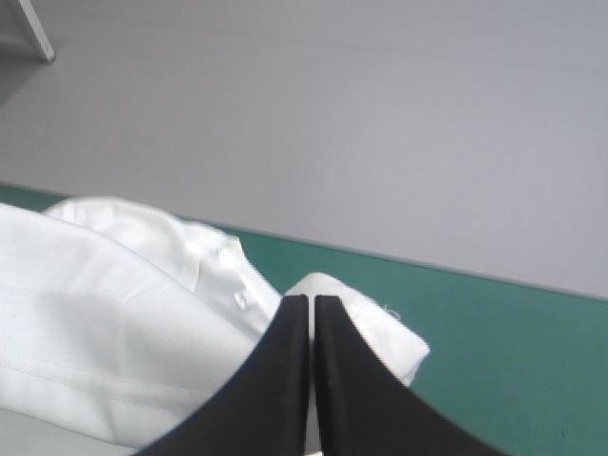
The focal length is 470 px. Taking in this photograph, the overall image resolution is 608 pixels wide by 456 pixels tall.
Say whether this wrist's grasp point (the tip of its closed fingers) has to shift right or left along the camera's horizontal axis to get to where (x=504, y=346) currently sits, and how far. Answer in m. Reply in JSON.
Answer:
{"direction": "right", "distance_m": 0.187}

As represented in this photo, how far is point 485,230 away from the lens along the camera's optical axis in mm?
530

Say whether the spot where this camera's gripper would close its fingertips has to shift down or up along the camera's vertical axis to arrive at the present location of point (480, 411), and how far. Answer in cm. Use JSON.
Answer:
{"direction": "down", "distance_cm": 14.4}

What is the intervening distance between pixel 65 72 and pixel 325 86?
0.405m

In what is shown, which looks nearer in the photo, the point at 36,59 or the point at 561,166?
the point at 561,166

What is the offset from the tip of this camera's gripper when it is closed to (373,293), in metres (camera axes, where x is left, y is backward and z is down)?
(-0.071, -0.357, 0.057)

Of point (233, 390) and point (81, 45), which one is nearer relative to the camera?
point (233, 390)

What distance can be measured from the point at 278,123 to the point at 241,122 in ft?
0.171

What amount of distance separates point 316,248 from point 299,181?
0.103 meters

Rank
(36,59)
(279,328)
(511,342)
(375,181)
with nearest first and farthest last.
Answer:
(279,328)
(511,342)
(375,181)
(36,59)

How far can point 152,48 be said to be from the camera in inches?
30.55

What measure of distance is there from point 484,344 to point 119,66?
652 mm

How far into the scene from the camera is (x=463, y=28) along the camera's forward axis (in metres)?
0.800

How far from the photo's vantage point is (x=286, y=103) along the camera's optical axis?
2.230ft

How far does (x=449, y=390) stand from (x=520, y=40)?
1.979 feet

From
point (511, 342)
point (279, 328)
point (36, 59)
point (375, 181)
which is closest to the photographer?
point (279, 328)

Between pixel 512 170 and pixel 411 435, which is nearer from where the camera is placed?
pixel 411 435

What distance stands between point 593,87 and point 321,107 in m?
0.397

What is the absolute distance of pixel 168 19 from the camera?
0.837 m

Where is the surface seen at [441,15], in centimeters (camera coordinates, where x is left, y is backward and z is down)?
(-24.2, -82.6, -33.3)

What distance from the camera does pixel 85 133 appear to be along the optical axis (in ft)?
2.111

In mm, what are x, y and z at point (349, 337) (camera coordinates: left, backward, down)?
(-9, -94, 26)

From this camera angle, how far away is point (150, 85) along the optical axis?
2.334ft

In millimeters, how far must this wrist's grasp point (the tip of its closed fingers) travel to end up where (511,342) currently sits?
387

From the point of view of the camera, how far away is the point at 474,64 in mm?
731

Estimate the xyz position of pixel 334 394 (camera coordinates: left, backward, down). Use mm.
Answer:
(-5, -76, 30)

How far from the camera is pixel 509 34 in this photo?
782 mm
